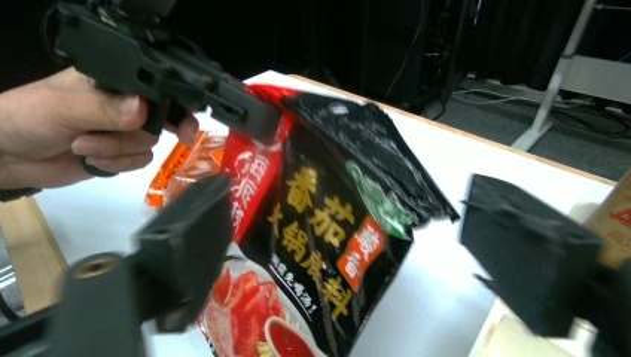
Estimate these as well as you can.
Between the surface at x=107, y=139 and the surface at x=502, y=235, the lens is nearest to the surface at x=502, y=235.
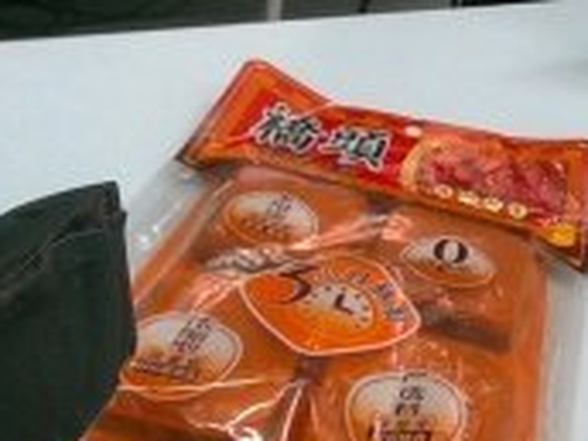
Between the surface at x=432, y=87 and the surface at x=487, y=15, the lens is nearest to the surface at x=432, y=87.
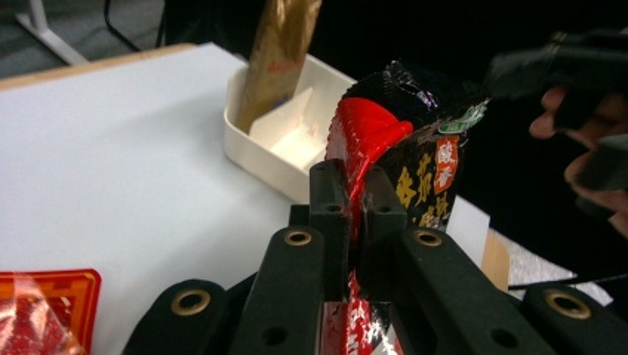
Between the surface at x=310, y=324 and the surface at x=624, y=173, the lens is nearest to the surface at x=310, y=324.
